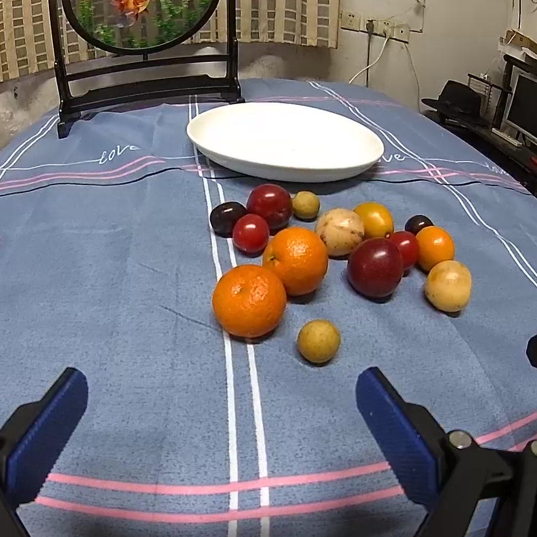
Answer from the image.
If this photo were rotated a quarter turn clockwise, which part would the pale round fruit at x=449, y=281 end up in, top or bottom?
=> Bottom
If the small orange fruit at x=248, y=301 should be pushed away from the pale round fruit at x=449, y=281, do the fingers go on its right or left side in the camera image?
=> Right
